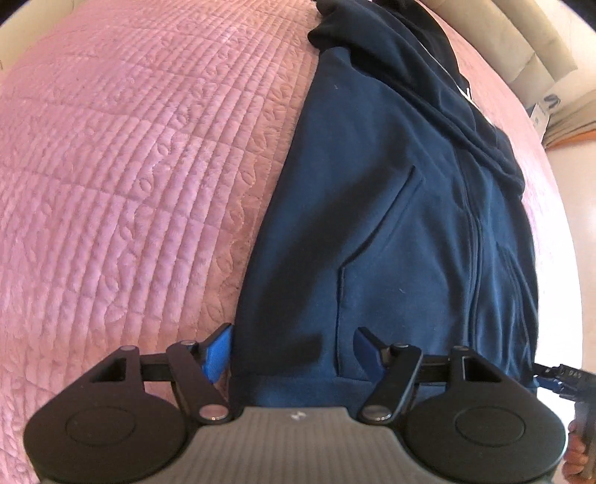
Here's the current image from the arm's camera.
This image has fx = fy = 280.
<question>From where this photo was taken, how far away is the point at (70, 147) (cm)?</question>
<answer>around 14.6 centimetres</answer>
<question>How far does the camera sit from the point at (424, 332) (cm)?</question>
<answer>around 23.2 centimetres</answer>
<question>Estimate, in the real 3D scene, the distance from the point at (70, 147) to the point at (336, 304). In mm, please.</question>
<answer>around 238 millimetres</answer>
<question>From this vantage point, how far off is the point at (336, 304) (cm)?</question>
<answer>around 19.7 centimetres</answer>
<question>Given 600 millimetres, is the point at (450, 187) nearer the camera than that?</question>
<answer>yes</answer>
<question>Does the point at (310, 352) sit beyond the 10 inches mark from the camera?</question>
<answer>no</answer>
